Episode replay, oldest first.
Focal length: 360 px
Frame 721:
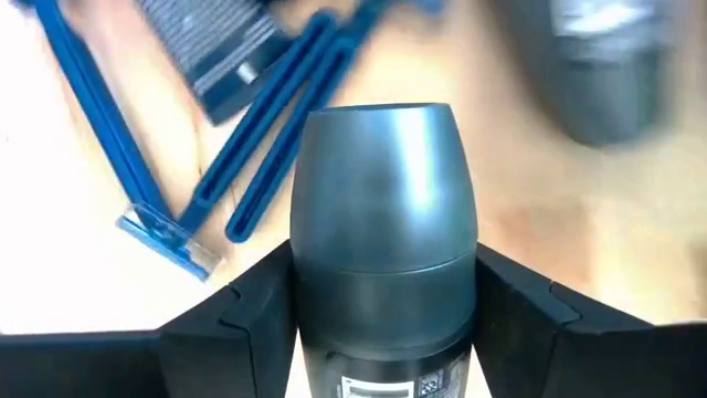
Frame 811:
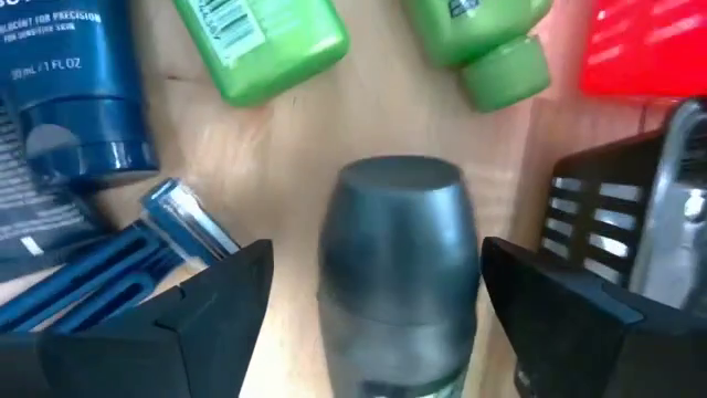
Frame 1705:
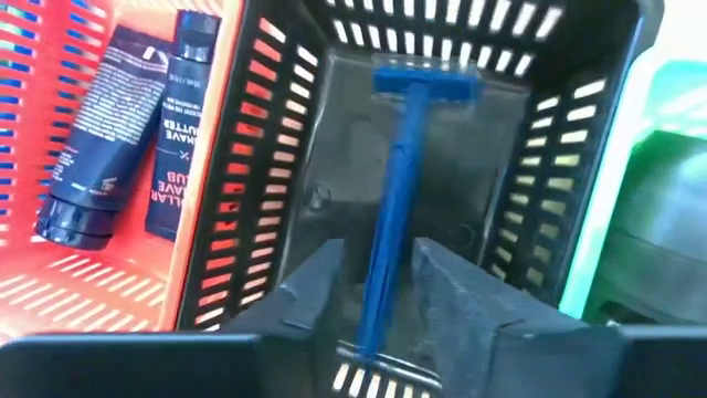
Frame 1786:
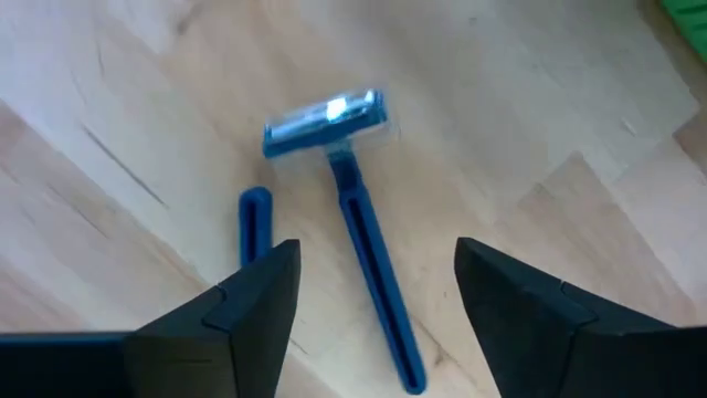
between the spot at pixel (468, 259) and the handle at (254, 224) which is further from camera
the handle at (254, 224)
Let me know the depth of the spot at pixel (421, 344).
14.3 cm
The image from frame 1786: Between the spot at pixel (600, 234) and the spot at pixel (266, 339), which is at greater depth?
the spot at pixel (600, 234)
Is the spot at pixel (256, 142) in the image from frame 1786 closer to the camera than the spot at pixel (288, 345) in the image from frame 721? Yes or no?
no
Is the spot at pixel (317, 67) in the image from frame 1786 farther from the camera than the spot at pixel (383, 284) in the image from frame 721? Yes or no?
yes
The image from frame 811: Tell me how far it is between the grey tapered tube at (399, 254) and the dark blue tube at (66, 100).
8.9 cm
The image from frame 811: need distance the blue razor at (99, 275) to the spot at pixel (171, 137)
4.6 cm
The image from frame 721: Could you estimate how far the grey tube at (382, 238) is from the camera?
7.1 cm
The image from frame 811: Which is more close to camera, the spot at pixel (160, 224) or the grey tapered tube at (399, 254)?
the grey tapered tube at (399, 254)
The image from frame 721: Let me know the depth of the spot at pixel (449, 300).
7.6 cm
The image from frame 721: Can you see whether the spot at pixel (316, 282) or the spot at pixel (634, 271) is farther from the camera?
the spot at pixel (634, 271)
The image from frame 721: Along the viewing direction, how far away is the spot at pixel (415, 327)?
7.4 cm
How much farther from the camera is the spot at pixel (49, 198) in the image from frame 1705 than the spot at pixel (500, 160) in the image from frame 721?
4.2 cm
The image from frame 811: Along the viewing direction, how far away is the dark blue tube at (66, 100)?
8.8 cm
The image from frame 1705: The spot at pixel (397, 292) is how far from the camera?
15.5 cm
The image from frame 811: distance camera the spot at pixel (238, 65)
9.0 cm
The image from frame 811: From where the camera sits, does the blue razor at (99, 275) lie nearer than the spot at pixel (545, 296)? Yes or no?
no
